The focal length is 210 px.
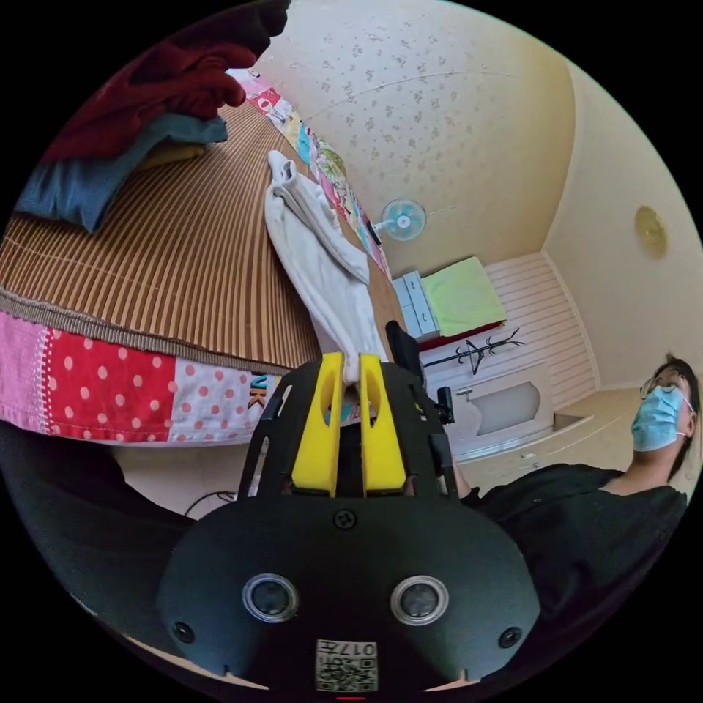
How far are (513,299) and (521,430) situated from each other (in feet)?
5.722

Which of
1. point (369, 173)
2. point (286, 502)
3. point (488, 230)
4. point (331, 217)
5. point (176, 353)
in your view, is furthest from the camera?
point (488, 230)

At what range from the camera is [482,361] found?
7.547ft

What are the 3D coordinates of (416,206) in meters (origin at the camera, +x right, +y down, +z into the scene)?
(0.488, -1.173, 1.303)

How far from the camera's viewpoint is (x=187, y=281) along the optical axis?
0.482 feet

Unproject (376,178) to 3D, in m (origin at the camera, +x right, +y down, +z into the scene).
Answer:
(0.180, -1.418, 1.262)

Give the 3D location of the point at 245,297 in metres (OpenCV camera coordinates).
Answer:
(-0.125, -0.070, 0.215)

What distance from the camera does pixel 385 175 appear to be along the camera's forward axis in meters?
1.243

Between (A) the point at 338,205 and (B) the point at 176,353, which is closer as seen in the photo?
(B) the point at 176,353

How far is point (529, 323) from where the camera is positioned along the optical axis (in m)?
2.127

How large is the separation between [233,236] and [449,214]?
7.434ft

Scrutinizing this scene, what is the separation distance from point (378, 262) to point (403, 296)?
47.61 inches

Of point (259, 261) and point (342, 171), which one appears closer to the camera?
point (259, 261)

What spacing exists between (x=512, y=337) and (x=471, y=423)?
1207mm

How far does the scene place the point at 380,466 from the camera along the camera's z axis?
6.6cm

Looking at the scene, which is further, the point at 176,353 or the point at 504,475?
the point at 504,475

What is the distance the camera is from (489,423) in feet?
6.986

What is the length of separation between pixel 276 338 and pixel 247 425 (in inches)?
4.30

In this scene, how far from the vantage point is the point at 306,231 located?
16.39 inches

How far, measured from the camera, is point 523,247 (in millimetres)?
2125

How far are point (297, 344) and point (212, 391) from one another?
0.145 m

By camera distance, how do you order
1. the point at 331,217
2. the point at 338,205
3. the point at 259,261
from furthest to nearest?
the point at 338,205
the point at 331,217
the point at 259,261

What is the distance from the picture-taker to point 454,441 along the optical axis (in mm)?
2251
